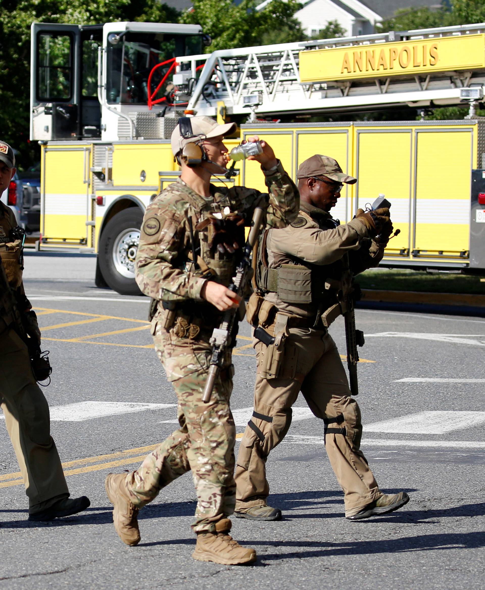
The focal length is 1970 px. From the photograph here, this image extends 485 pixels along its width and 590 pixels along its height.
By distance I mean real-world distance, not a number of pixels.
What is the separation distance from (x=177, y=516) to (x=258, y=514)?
392 mm

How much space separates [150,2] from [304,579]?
2024 inches

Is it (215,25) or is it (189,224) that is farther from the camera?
(215,25)

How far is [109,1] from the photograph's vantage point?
5262 cm

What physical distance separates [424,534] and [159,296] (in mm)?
1968

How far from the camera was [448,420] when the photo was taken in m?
13.8

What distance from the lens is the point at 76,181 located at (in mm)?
30406

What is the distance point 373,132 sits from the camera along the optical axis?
25.4m

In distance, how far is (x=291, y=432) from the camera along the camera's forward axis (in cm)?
1316

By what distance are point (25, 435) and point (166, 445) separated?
4.42ft

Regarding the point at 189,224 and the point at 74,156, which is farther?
the point at 74,156

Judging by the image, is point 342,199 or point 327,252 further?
point 342,199

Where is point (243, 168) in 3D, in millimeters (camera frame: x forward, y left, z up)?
(27594, -12, 1771)

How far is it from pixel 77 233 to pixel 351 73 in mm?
5737

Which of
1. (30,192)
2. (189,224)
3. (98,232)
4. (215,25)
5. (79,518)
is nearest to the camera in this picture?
(189,224)

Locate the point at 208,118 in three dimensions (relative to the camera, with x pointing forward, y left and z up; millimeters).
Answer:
(8234, 144, 736)

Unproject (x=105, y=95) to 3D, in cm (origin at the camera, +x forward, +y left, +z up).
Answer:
(3061, 213, 309)

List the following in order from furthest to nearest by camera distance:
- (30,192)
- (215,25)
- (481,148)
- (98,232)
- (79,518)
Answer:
(215,25), (30,192), (98,232), (481,148), (79,518)

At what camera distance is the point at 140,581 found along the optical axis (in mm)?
7758

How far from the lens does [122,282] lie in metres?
28.0

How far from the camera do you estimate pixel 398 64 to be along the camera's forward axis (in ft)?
85.3

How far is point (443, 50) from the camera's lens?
25203mm

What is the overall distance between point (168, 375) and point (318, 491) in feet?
8.70
